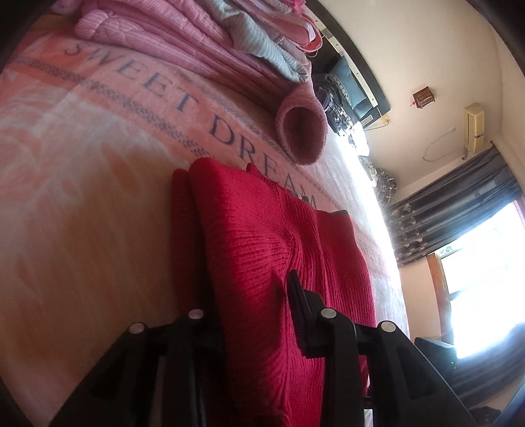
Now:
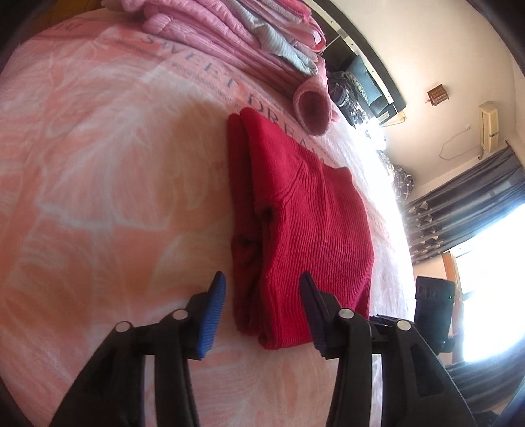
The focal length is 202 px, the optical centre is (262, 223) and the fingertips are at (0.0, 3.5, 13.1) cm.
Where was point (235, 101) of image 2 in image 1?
[188, 135]
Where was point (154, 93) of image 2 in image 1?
[46, 158]
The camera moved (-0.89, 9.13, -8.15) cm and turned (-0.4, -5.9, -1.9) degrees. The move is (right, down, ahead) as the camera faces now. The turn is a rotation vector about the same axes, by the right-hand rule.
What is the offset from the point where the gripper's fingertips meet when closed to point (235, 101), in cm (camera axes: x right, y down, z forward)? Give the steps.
In image 1: (188, 135)
Lens distortion: too large to triangulate
Depth ≈ 24.8 cm
Right of the camera ≈ -3.8 cm
Down from the camera ≈ -17.4 cm
From the fingertips = (right, down, depth) − fingertips = (-3.8, -17.4, 24.8) − (0.0, 3.5, 13.1) = (-3.8, -20.9, 11.7) cm
Between the fingers? no
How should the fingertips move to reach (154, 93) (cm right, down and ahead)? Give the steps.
In image 1: (46, 158)
Lens distortion: too large to triangulate
Depth ≈ 15.3 cm
Right of the camera ≈ -11.0 cm
Down from the camera ≈ -13.3 cm
From the fingertips = (right, down, depth) − fingertips = (-11.0, -13.3, 15.3) − (0.0, 3.5, 13.1) = (-11.0, -16.8, 2.2) cm
Between the fingers? no
